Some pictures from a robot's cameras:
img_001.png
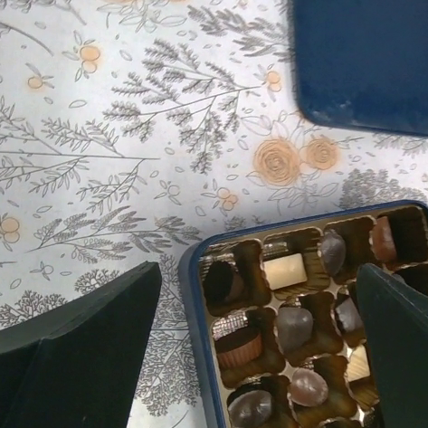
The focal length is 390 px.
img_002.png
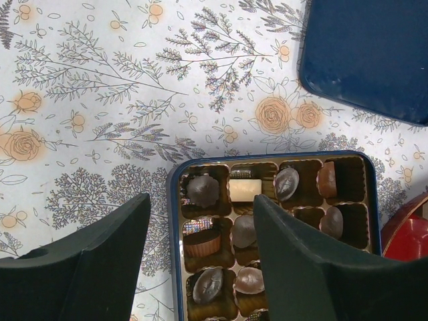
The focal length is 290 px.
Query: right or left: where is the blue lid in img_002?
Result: right
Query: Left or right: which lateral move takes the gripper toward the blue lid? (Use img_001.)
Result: right
